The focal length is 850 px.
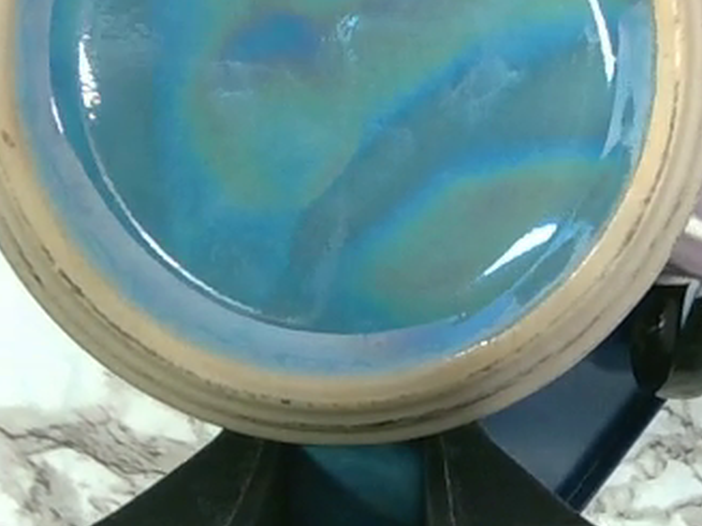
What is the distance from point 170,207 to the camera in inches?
3.51

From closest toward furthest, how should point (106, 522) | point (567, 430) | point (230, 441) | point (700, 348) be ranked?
point (106, 522)
point (230, 441)
point (700, 348)
point (567, 430)

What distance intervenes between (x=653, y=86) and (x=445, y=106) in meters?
0.021

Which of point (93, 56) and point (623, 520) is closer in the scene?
point (93, 56)

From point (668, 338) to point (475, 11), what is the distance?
6.00 inches

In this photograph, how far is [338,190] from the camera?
0.288 ft

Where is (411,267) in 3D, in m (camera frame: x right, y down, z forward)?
(0.006, 0.000, 0.088)

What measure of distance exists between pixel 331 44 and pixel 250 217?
0.020 metres

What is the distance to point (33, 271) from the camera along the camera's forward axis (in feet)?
0.293

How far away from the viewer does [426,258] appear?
8.7 cm

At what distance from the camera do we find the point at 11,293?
285 millimetres

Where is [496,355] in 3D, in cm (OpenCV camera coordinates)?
(1.5, 0.9, 8.6)

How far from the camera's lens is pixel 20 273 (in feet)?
0.295

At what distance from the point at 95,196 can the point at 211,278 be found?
15mm

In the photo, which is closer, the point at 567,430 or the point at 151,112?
the point at 151,112

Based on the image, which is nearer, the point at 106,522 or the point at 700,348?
the point at 106,522

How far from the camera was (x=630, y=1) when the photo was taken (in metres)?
0.083

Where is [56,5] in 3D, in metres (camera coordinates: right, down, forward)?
(-0.030, -0.026, 0.087)

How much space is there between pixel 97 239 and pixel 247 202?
0.63 inches

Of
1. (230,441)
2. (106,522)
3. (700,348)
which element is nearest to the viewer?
(106,522)

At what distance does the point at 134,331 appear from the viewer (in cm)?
8.8

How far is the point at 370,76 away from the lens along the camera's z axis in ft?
0.284

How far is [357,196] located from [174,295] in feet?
0.071
